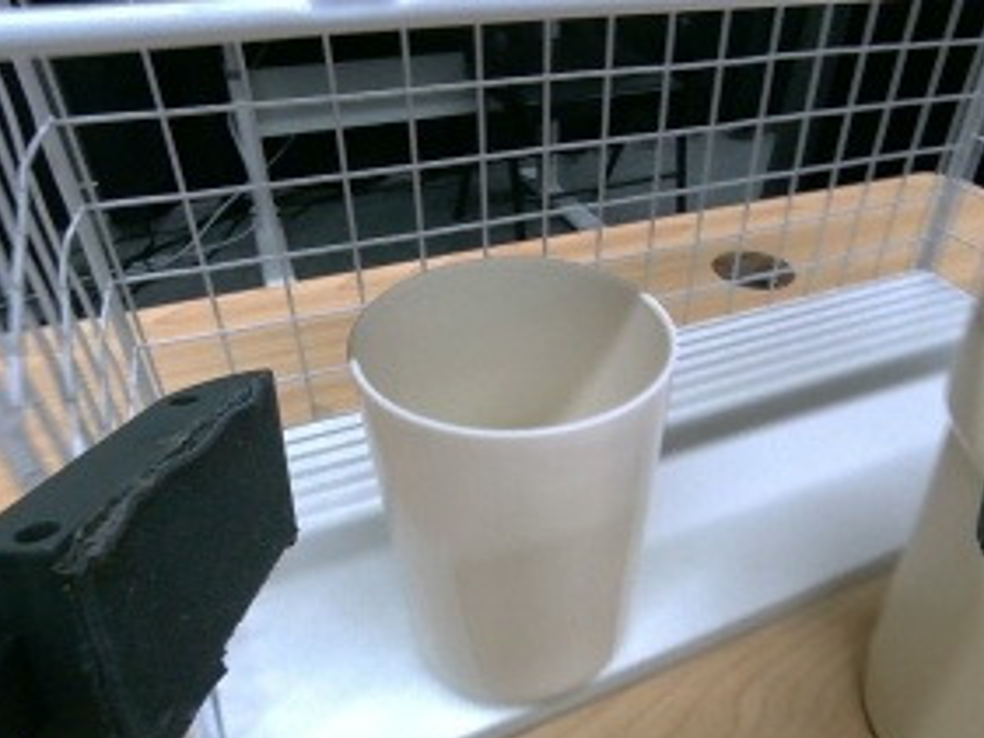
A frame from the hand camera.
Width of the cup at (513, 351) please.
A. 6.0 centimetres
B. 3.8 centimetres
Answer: A. 6.0 centimetres
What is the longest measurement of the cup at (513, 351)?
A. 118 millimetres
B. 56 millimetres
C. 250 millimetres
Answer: A. 118 millimetres
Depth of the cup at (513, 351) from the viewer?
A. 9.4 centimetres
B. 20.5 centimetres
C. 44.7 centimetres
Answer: B. 20.5 centimetres
